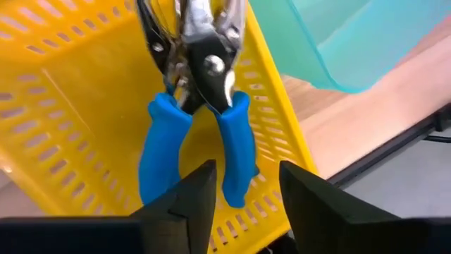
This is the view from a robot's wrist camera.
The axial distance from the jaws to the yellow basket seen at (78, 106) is 37 mm.
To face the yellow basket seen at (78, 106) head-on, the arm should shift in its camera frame up.
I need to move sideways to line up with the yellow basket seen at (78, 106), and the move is 101 mm left.
